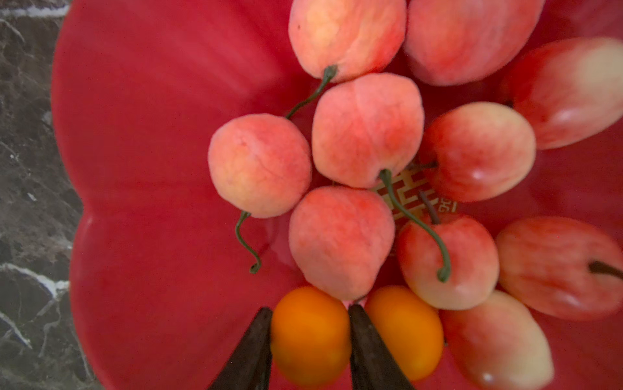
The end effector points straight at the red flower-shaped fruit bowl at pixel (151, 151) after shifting 6.5 cm to the left and 6.3 cm up.
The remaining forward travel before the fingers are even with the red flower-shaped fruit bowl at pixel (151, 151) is 2.3 cm.
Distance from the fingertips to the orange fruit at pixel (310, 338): 2.1 cm.
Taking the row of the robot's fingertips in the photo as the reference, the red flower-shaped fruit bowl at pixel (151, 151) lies above it.
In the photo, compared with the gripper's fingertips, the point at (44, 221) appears higher.
